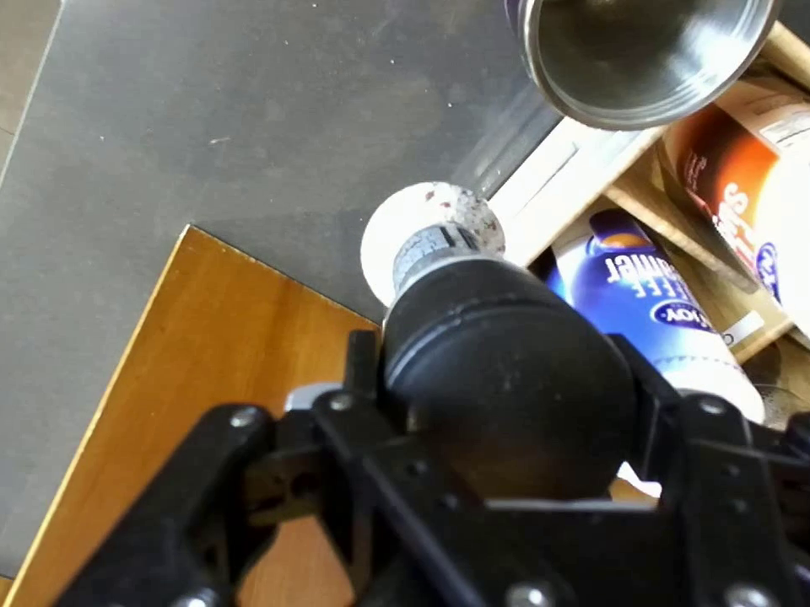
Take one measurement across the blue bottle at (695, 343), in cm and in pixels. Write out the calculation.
Real size ≈ 13.0 cm
Edge pixels: (579, 241), (765, 405)
Size in pixels = √((765 - 579)² + (405 - 241)²) = 248 px
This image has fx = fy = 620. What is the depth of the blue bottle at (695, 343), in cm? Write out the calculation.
Depth = focal length · real size / size in pixels = 620 · 13.0 / 248 = 32.5 cm
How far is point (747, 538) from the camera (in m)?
0.080
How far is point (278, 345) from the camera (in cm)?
41.2
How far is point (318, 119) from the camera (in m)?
0.395
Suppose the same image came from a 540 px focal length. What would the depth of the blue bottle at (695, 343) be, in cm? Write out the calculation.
Depth = focal length · real size / size in pixels = 540 · 13.0 / 248 = 28.3 cm
